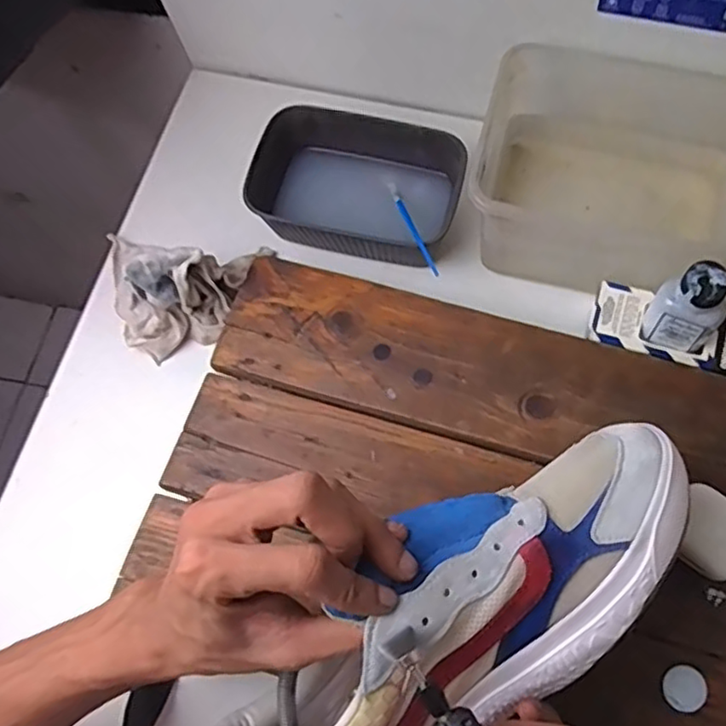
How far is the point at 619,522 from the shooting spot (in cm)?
30.1

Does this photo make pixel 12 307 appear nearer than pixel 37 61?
No

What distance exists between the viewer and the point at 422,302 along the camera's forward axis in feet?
1.622

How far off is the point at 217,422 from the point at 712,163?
0.447 metres

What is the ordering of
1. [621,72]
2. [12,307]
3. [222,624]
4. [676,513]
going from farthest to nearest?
[12,307]
[621,72]
[676,513]
[222,624]

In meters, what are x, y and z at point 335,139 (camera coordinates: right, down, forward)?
(-0.020, -0.187, 0.574)

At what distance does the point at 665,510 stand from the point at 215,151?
0.533 metres

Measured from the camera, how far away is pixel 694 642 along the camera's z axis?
373mm

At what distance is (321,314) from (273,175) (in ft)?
0.466

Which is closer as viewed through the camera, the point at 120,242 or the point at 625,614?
the point at 625,614

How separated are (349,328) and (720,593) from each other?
1.044 ft

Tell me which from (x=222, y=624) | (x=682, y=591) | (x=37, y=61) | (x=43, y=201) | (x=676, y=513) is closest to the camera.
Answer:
(x=222, y=624)

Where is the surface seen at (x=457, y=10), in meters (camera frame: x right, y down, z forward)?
(0.075, -0.268, 0.515)

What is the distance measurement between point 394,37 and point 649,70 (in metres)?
0.210

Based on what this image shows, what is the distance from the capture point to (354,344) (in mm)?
482

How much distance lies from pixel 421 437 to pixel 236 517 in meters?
0.205

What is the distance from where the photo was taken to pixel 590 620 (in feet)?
0.958

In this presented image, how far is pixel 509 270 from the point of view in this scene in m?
0.509

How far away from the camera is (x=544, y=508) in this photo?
30.9 cm

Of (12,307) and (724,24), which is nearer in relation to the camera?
(724,24)

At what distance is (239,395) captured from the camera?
482mm

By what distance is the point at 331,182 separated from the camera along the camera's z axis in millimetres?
575

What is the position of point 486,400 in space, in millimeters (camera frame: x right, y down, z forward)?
(90, 28, 452)
